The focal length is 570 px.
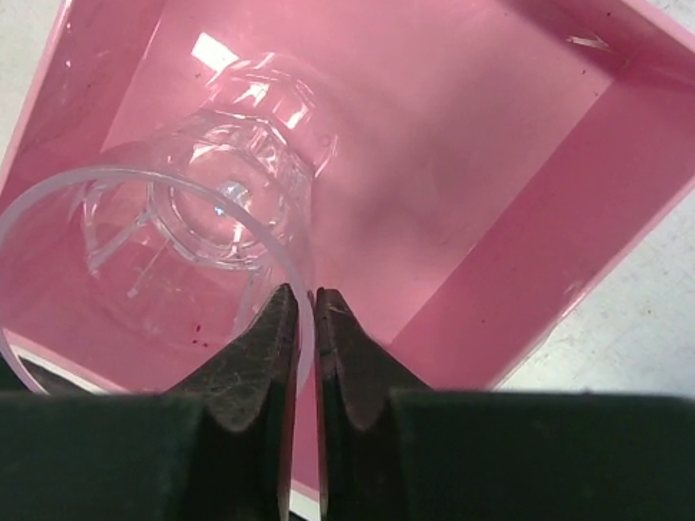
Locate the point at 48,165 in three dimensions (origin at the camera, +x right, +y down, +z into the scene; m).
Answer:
(-0.092, -0.029, 0.167)

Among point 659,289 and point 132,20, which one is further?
point 659,289

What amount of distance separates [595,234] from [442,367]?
0.220 feet

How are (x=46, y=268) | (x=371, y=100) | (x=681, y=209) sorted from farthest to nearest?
1. (x=681, y=209)
2. (x=371, y=100)
3. (x=46, y=268)

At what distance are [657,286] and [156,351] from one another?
19.5 centimetres

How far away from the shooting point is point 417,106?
7.79 inches

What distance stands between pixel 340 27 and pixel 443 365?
119 mm

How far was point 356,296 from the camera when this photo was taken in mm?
234

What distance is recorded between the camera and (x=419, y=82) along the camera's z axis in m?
0.194

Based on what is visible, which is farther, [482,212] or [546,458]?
[482,212]

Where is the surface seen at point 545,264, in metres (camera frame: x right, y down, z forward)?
(0.059, 0.001, 0.172)

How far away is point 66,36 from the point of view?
0.130 meters

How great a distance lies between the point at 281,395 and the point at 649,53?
137 millimetres

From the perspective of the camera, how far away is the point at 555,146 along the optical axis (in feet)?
0.663

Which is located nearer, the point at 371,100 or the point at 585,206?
the point at 585,206

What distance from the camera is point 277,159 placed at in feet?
0.681

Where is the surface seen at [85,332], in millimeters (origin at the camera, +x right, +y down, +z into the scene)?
(-84, 23, 178)

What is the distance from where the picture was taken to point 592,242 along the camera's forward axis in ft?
0.513

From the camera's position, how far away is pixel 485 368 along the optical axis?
0.560 feet

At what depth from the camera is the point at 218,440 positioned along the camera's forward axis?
0.041m

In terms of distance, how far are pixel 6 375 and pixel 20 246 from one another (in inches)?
5.52

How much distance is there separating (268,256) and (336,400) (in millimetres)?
147

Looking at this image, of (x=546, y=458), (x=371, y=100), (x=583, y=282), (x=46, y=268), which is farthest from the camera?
(x=371, y=100)
